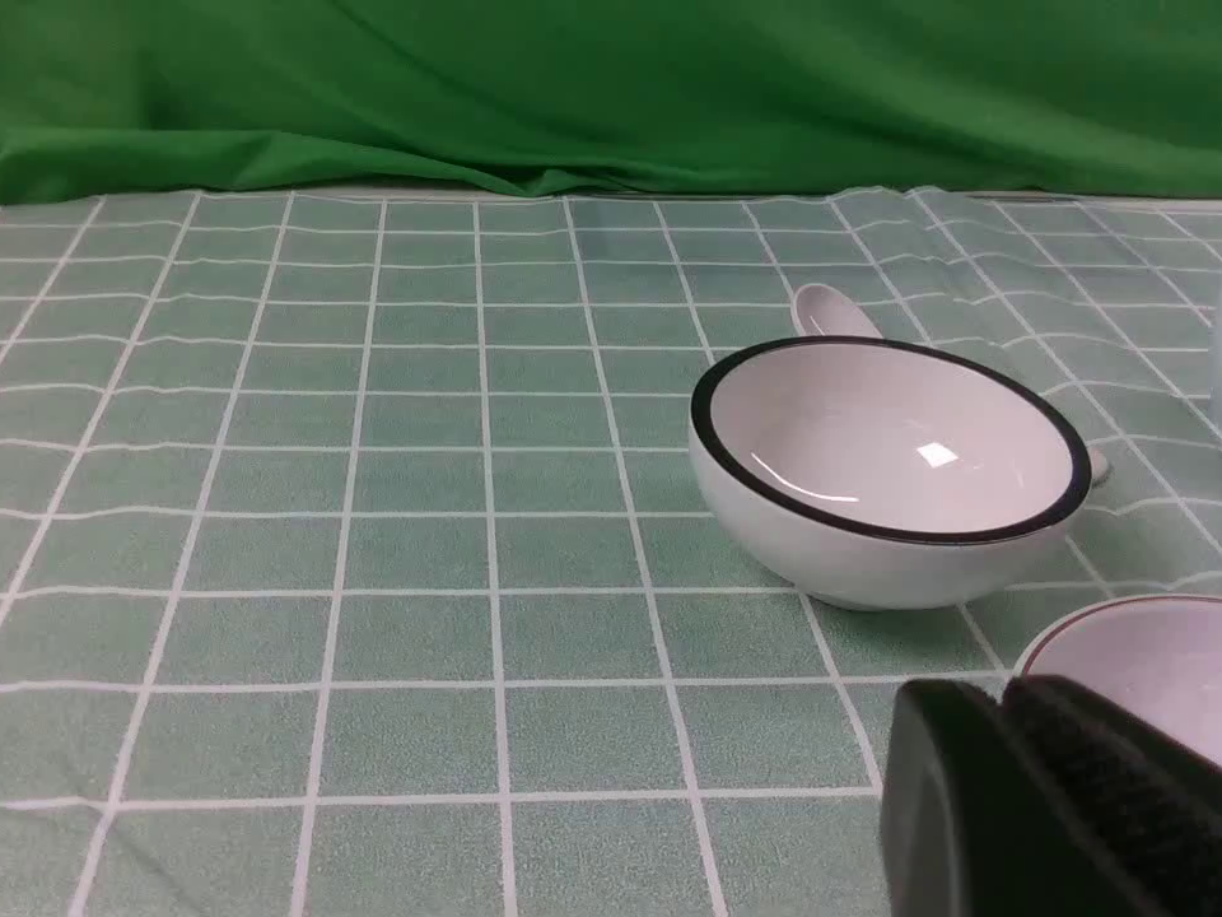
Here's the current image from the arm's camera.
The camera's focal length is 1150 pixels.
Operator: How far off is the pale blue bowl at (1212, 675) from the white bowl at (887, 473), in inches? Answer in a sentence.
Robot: The vector from the white bowl at (887, 473) to the pale blue bowl at (1212, 675) has a length of 4.2 in.
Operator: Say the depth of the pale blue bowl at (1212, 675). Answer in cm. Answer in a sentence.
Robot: Seen from the camera, the pale blue bowl at (1212, 675) lies at a depth of 29.8 cm.
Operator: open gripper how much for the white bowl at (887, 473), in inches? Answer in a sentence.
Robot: The width across the white bowl at (887, 473) works out to 4.4 in.
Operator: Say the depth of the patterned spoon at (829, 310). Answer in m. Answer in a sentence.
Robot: The z-distance from the camera to the patterned spoon at (829, 310) is 0.486 m.
